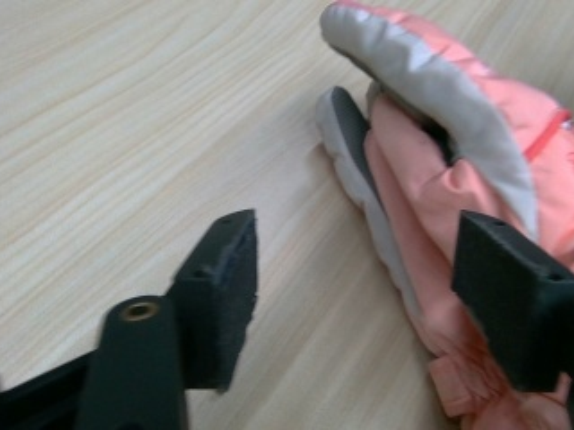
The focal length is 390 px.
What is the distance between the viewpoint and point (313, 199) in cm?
20.5

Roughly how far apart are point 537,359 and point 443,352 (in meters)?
0.094

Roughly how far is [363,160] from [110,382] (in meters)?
0.155

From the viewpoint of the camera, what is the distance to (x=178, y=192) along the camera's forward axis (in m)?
0.201

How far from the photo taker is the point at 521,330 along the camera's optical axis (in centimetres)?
7.1

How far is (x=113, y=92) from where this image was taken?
0.750ft

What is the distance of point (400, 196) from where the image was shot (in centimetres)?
16.5

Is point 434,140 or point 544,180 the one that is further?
point 434,140

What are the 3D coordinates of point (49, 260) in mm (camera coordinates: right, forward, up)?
(-104, 180, -20)

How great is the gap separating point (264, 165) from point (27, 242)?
0.114 meters

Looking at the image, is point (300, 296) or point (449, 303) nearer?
point (449, 303)

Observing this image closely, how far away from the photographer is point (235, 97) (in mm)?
235

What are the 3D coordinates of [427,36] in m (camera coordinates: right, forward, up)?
(0.050, 0.132, 0.063)

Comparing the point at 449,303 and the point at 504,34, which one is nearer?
the point at 449,303

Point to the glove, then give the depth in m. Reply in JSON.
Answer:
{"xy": [517, 169], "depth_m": 0.111}

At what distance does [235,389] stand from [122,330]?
10.9 cm

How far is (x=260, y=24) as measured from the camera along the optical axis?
269 mm

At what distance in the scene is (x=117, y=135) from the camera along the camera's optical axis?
0.215 meters
